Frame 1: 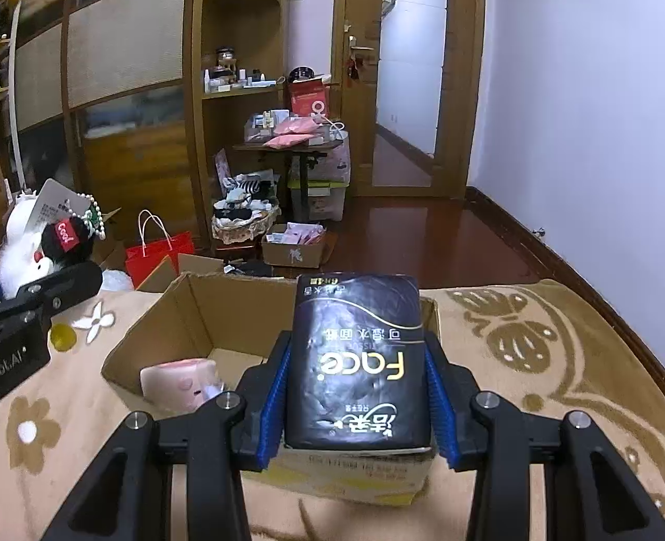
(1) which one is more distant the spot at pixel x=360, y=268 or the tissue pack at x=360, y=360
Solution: The spot at pixel x=360, y=268
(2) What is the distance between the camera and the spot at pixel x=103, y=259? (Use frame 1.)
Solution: Around 102.9 centimeters
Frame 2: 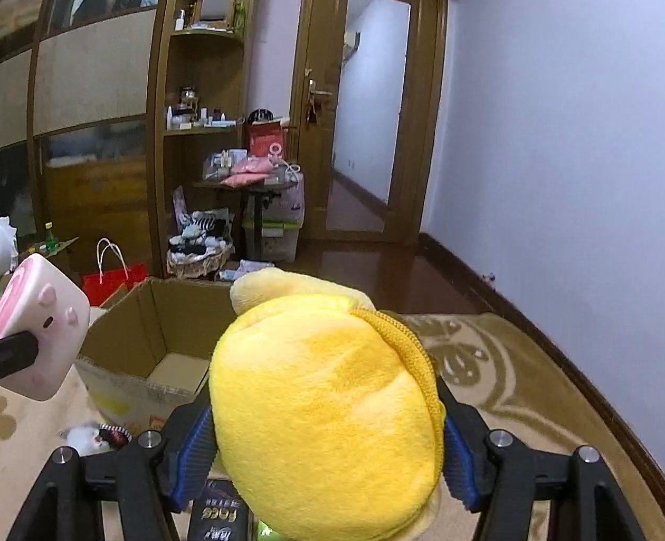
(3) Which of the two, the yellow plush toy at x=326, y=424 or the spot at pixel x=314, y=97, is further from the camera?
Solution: The spot at pixel x=314, y=97
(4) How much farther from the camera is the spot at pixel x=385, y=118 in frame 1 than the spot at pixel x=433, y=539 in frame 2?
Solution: 157.5 centimeters
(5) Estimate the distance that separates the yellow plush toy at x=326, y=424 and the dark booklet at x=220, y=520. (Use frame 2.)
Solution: Around 19.0 centimeters
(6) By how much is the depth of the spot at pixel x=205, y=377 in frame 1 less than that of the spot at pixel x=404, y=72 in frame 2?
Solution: 145.2 centimeters
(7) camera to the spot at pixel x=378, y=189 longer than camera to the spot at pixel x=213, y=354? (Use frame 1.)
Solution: Yep
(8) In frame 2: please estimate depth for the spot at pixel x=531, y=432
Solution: Around 28.9 centimeters
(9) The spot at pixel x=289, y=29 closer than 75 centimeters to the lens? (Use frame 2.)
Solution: Nope
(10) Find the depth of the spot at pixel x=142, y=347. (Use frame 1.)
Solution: Around 23.7 centimeters
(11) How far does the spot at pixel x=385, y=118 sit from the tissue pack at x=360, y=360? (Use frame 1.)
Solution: Around 193.8 centimeters
